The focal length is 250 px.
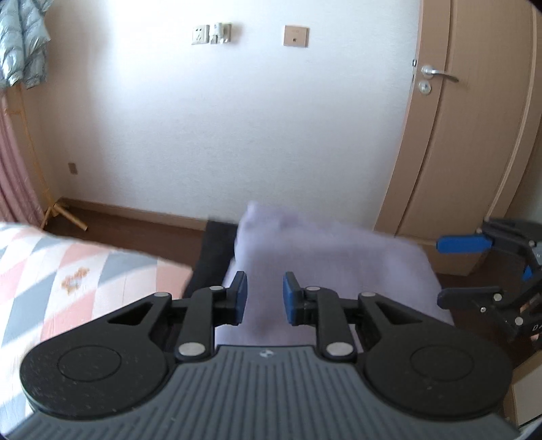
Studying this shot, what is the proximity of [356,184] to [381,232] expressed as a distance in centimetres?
27.4

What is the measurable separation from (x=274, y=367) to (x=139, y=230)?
63.24 inches

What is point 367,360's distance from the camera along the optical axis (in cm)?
5.3

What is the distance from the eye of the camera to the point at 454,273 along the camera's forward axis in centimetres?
121.4

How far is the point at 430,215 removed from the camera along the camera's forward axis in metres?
1.07

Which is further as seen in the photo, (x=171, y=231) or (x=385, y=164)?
(x=171, y=231)

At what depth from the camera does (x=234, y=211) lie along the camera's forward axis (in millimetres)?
1384

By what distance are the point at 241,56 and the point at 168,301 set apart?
3.598ft

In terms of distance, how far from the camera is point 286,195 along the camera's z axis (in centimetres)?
128.3

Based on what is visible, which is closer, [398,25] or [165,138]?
[398,25]

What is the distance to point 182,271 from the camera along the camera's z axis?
0.47m

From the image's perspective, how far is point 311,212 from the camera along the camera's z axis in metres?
1.31

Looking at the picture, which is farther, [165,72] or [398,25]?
[165,72]

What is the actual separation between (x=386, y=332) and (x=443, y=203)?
1263 mm

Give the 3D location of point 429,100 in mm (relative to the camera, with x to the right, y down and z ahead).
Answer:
(649, -467, 782)

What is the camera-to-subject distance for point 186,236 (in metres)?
1.44

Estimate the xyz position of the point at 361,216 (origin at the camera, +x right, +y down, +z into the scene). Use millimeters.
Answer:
(501, -4, 1287)
